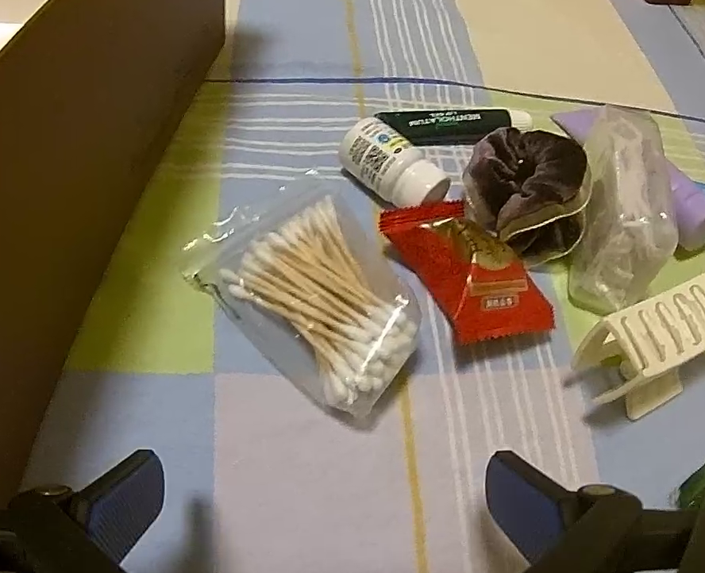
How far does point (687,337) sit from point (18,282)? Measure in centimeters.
23.0 centimeters.

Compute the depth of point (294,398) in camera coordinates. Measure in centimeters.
20.9 centimeters.

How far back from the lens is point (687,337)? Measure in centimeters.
19.6 centimeters.

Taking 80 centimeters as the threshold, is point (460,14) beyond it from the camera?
No.

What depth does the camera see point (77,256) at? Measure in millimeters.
196 millimeters.

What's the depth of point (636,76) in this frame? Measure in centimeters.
36.2 centimeters.

